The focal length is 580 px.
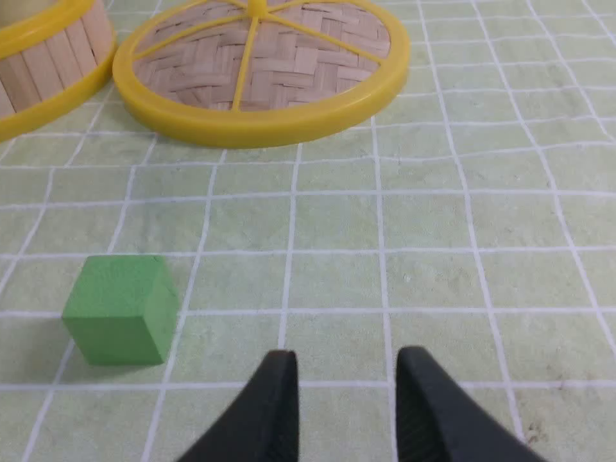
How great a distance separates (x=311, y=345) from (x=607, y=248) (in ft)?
0.525

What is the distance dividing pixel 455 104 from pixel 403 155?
0.226ft

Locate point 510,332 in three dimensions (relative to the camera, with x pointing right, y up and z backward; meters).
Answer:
(0.091, -0.046, -0.261)

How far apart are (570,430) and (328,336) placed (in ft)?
0.347

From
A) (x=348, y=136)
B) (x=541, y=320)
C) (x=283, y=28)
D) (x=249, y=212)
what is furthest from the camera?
(x=283, y=28)

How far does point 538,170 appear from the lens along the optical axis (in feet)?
1.124

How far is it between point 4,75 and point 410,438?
0.377 m

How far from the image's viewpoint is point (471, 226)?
1.024 ft

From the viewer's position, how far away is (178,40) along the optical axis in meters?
0.438

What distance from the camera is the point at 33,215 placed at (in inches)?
13.45

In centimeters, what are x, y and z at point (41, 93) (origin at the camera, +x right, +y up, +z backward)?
(-18.1, 9.4, -40.5)

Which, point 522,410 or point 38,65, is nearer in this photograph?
point 522,410

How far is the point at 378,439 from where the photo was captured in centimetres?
22.7

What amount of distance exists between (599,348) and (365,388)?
0.344ft

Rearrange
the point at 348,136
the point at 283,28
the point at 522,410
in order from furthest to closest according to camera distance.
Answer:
the point at 283,28
the point at 348,136
the point at 522,410

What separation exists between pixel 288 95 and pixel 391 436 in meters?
0.235

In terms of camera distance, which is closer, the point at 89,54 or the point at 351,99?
the point at 351,99

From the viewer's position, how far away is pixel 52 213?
1.120 feet

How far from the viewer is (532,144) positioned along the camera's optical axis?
0.361 meters

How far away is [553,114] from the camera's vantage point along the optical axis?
38.3 cm

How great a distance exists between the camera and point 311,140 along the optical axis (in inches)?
14.95

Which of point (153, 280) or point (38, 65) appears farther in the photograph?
point (38, 65)

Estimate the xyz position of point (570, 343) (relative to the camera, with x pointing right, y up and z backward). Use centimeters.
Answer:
(11.6, -5.0, -25.5)
